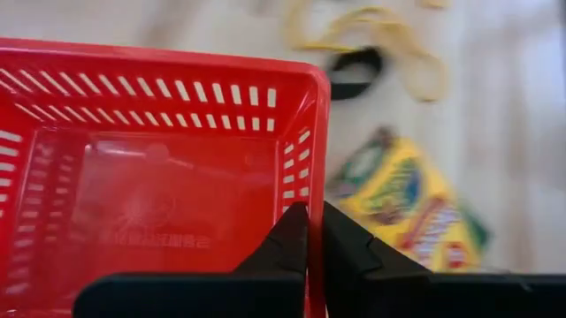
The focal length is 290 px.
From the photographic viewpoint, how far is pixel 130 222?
14.0 centimetres

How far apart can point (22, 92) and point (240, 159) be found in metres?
0.094

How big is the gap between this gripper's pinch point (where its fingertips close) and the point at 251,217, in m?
0.049

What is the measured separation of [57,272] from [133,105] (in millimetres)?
86

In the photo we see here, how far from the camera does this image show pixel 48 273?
131 millimetres

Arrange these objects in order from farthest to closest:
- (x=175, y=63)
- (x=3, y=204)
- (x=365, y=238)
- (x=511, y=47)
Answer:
(x=511, y=47), (x=3, y=204), (x=175, y=63), (x=365, y=238)

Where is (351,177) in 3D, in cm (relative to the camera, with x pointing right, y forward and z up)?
(4.4, 18.9, -1.0)

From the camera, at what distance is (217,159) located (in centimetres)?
15.0

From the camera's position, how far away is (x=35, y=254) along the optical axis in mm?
131

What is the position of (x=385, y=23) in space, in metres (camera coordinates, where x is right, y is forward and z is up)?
(0.080, 0.229, 0.112)

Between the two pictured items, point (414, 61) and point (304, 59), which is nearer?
point (304, 59)

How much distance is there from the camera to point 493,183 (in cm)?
22.8

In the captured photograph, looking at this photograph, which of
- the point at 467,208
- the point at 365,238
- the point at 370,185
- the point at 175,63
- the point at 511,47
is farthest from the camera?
the point at 511,47

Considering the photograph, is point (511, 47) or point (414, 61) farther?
point (511, 47)

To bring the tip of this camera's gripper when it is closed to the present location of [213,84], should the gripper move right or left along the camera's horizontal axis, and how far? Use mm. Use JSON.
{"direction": "left", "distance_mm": 37}

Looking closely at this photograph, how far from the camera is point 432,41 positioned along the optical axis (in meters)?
0.243

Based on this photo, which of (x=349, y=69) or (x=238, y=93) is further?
(x=349, y=69)

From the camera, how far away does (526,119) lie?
0.260 meters

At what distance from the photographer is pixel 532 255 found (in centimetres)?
22.5

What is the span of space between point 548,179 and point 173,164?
308 mm

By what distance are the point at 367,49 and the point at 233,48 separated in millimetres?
97

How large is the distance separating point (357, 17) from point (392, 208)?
14.9cm

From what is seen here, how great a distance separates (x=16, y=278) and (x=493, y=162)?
31.5cm

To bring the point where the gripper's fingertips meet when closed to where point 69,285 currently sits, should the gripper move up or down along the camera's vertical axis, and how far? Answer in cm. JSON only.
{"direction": "down", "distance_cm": 3.8}

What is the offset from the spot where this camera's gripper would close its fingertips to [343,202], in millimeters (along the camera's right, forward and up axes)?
(27, 74, -7)

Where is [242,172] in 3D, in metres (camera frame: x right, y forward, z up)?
(-0.022, 0.151, -0.006)

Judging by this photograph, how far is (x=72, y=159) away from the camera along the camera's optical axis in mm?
140
